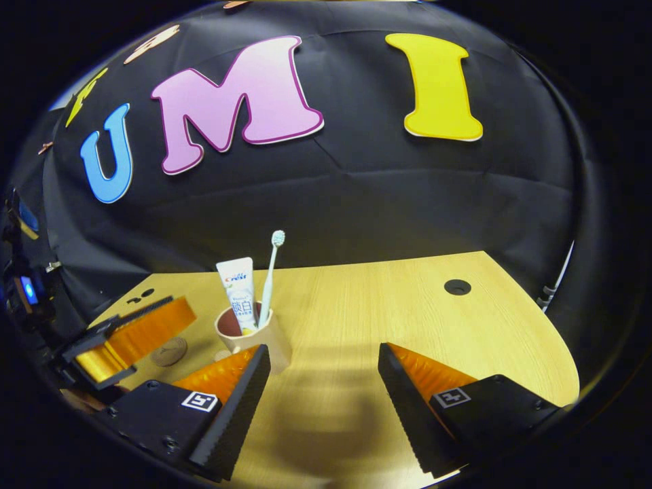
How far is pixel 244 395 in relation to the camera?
7.4 cm

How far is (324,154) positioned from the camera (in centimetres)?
36.7

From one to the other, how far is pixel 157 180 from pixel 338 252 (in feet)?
1.588

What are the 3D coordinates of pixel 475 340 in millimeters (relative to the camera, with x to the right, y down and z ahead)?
(205, 146, 220)

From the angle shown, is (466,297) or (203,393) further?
(466,297)

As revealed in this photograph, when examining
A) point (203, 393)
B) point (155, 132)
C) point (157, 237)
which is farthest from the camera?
point (157, 237)

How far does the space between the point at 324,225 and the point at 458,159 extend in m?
0.324

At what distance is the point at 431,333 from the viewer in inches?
10.26

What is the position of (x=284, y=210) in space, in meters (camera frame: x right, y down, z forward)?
(-0.085, -0.080, 0.438)

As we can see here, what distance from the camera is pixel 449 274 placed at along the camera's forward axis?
38.9 cm

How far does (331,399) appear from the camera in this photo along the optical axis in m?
0.190

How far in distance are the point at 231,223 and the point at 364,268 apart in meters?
0.324

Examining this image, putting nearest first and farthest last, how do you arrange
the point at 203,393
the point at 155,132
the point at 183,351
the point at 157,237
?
the point at 203,393, the point at 183,351, the point at 155,132, the point at 157,237

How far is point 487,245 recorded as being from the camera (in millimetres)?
438

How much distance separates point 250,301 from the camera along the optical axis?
0.815ft

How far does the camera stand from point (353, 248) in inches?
19.31

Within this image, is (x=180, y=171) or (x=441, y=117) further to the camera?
(x=180, y=171)

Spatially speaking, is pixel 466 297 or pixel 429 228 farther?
pixel 429 228

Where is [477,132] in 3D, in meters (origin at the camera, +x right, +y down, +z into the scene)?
(0.302, -0.256, 0.302)

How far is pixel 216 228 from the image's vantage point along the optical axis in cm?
47.9

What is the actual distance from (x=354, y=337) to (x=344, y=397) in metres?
0.109

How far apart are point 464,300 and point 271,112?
19.71 inches

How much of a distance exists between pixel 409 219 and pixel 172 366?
555 mm
